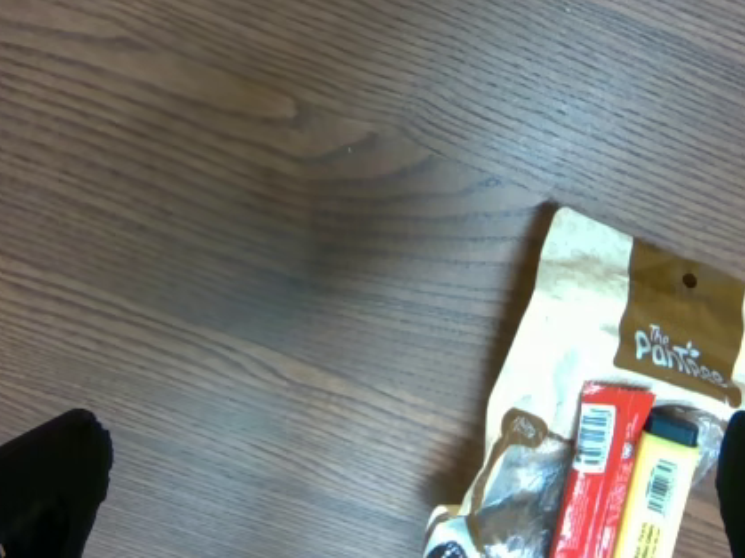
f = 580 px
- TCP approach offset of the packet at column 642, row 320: 150 millimetres
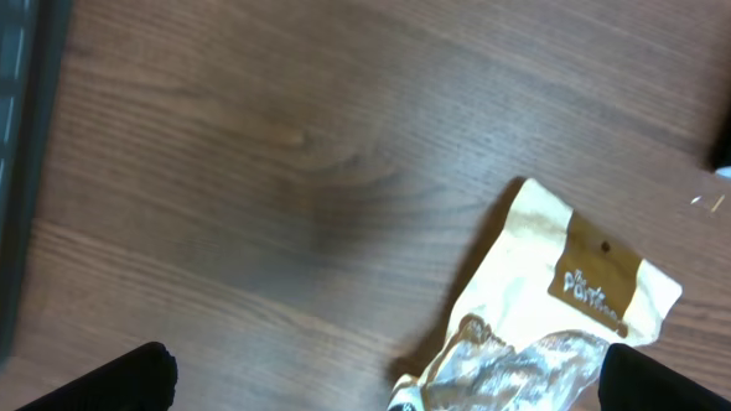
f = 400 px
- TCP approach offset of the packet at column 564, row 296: 147 millimetres
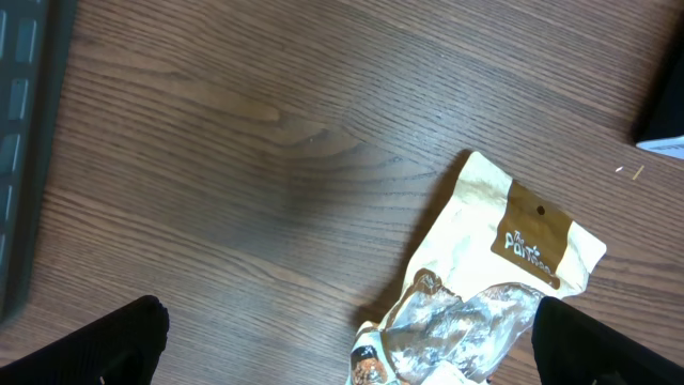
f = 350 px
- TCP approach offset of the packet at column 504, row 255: 147 millimetres
